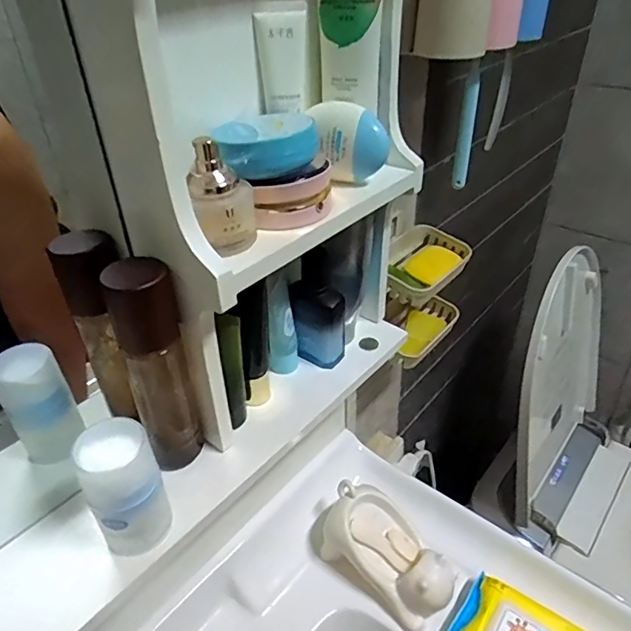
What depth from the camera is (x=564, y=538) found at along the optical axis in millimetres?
1004

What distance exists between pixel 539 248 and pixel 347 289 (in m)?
0.857

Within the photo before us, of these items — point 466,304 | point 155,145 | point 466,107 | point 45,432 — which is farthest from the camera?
point 466,304

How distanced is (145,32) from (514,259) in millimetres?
1124

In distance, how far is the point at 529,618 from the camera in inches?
20.79

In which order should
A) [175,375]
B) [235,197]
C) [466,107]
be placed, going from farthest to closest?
1. [466,107]
2. [175,375]
3. [235,197]

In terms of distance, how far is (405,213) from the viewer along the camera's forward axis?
633 mm

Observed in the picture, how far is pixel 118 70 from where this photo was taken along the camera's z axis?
0.889ft

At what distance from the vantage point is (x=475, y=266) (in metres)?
1.247

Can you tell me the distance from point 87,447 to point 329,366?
24.9 cm

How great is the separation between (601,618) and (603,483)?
0.646 m

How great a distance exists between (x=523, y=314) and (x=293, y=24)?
112.2 centimetres

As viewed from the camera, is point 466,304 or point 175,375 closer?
point 175,375

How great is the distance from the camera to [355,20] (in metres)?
0.383

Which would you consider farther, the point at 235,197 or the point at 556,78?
the point at 556,78

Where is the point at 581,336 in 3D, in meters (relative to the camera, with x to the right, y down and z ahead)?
(0.579, 0.046, 1.121)

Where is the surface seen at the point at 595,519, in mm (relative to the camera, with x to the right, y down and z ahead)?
(560, 409, 1030)

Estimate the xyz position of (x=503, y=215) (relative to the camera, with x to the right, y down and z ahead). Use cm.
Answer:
(43.9, -23.4, 119.7)

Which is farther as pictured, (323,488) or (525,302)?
(525,302)

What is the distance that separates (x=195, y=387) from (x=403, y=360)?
0.298 meters

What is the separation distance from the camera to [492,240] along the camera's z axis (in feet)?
4.005

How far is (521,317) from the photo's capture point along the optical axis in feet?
4.379

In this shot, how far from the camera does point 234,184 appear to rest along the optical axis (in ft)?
1.075
